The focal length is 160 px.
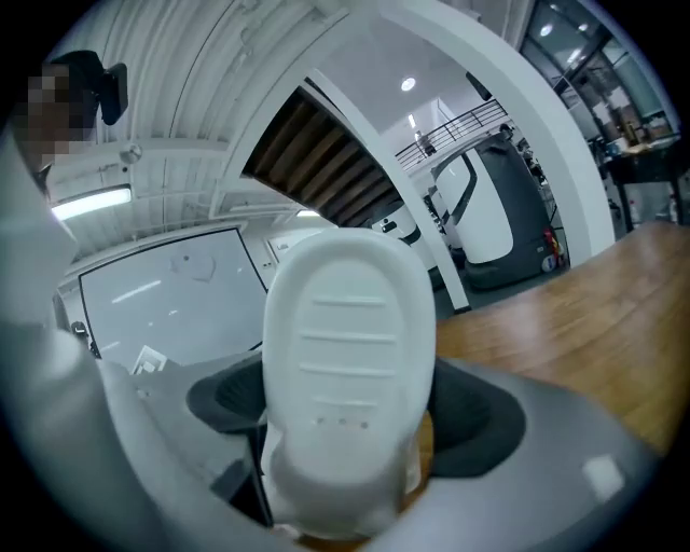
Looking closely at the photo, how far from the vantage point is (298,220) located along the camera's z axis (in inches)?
163.25

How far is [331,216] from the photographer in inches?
109.14

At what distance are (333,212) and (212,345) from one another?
2.50 metres

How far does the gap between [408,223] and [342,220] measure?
1544 millimetres

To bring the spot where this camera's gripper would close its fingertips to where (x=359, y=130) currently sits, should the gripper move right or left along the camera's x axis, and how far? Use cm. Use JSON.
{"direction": "right", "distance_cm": 9.6}

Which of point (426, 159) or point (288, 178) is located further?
point (426, 159)

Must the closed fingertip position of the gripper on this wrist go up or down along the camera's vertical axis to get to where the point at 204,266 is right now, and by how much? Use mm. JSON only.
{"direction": "up", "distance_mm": 108}

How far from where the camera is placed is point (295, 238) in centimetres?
388.5

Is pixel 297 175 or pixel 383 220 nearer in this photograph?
pixel 383 220

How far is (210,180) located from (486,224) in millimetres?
3012

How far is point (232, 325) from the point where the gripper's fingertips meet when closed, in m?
1.12

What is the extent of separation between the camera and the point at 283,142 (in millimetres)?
1562

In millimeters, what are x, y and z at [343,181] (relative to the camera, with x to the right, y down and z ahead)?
(-46, -1364, 2179)

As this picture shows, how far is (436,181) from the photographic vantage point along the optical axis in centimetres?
113.1

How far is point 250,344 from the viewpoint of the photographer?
0.94 metres

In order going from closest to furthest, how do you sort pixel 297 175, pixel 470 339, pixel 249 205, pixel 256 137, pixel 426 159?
pixel 470 339 → pixel 256 137 → pixel 297 175 → pixel 249 205 → pixel 426 159

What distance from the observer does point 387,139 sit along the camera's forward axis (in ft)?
16.61

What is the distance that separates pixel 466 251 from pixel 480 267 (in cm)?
19.9

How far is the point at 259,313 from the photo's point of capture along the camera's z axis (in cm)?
107.6

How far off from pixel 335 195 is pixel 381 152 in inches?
68.88

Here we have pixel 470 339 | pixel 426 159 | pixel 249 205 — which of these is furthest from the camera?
pixel 426 159

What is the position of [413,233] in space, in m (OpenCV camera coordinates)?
(0.710, -0.442, 1.624)

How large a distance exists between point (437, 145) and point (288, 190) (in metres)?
6.27

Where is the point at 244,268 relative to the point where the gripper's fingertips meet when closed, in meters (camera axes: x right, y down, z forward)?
(-0.763, -0.098, 0.998)

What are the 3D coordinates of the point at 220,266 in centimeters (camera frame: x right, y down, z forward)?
(-88.3, -5.7, 97.1)

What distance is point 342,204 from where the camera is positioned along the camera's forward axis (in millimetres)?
2540

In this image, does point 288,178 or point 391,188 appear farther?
point 391,188
